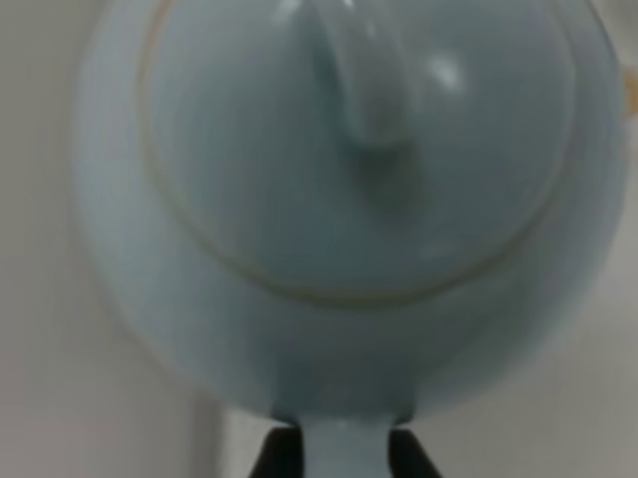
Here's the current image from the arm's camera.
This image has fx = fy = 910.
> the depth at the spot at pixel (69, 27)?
33.6 centimetres
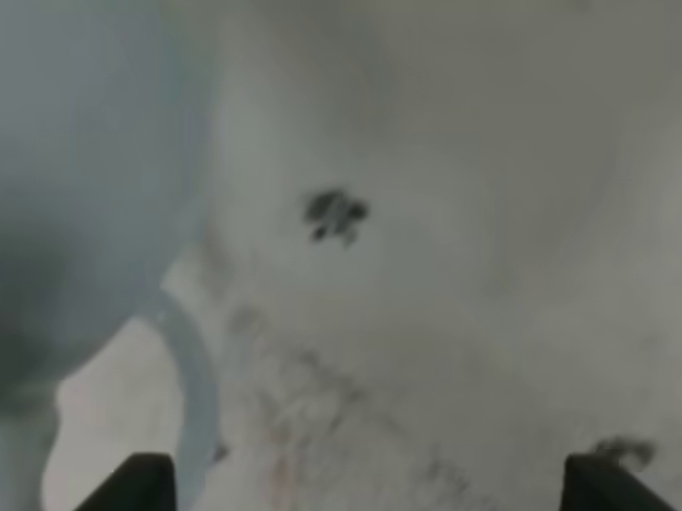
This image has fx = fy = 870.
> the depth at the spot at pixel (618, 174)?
13.8 centimetres
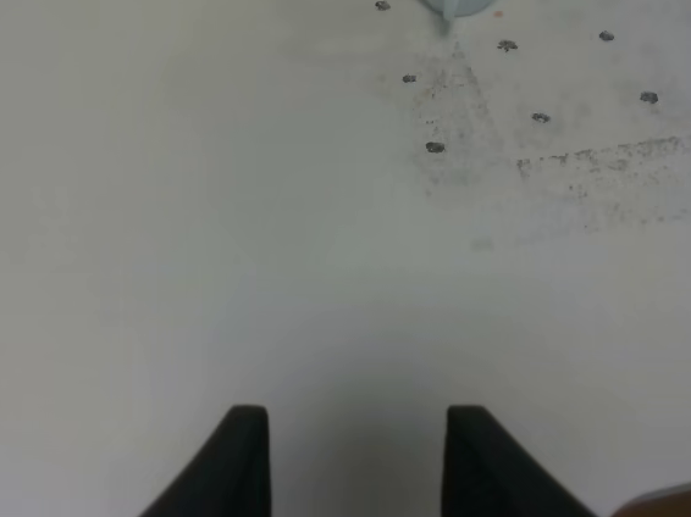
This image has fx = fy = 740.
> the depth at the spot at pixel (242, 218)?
42.5 centimetres
